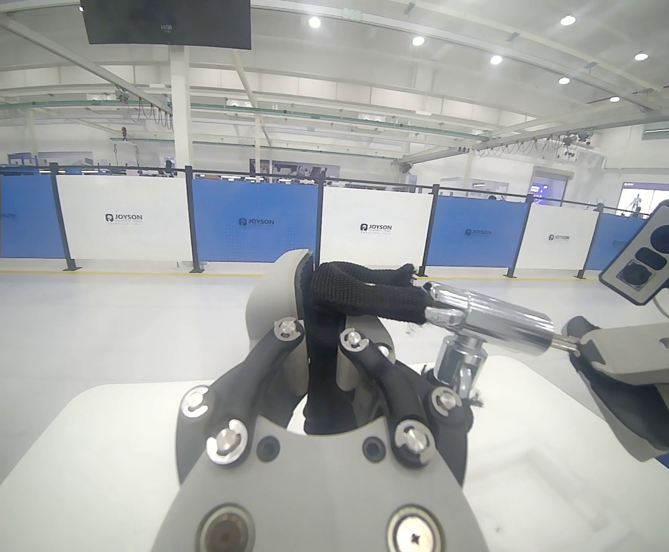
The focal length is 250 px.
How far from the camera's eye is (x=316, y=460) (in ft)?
0.20

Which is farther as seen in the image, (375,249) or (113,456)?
(375,249)

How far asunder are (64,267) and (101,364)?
228.5cm

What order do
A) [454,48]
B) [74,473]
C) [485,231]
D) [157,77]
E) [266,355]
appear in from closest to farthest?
[266,355] < [74,473] < [485,231] < [454,48] < [157,77]

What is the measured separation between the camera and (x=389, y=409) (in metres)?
0.07

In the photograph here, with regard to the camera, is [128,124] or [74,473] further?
[128,124]

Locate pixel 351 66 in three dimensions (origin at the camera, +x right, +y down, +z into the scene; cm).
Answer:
(46.2, -362.8, 417.3)

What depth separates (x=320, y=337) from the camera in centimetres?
11.6

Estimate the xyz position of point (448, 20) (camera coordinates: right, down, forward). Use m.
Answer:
(1.675, -3.457, 3.089)

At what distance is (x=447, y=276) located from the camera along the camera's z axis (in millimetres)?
3294

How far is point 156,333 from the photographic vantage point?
1651mm

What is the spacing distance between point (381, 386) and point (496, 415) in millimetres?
536

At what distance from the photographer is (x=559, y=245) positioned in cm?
338.4

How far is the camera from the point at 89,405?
0.41 metres

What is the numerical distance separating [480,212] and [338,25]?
343.2 cm

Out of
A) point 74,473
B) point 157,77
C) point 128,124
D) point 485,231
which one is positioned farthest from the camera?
point 128,124

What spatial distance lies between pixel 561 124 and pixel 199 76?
713.3 centimetres

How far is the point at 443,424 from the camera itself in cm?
7.1

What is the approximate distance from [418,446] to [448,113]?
681.4 cm

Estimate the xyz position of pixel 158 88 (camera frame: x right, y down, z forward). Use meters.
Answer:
(-3.018, -3.402, 4.282)

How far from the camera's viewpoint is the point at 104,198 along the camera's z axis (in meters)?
2.56

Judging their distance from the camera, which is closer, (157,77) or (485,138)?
(157,77)

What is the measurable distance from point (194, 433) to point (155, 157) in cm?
688.6
